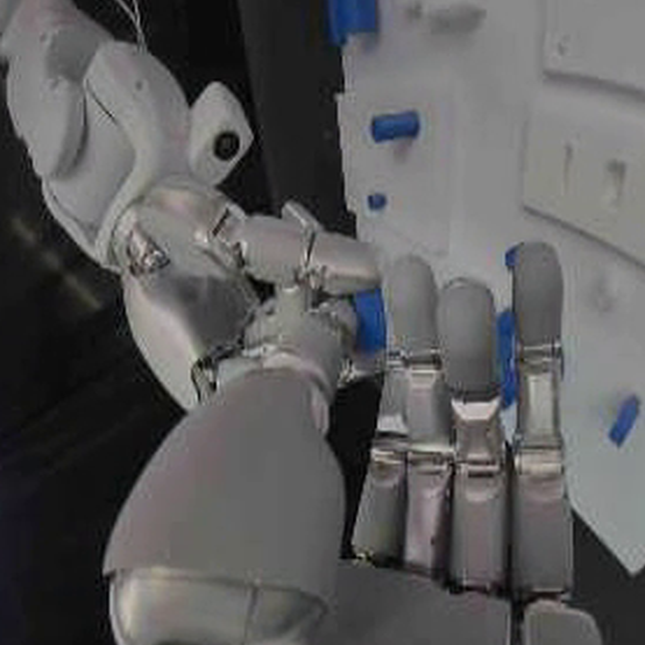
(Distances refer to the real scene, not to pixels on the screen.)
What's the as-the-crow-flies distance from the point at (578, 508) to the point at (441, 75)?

Approximately 27.5 centimeters.

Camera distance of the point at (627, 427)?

Approximately 11.8 centimeters.

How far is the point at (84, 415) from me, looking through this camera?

Approximately 112.7 centimeters.

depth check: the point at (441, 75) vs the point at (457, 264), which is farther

The point at (457, 264).

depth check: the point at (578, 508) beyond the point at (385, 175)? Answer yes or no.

No.

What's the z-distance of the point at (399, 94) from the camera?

Approximately 22.3 centimeters.

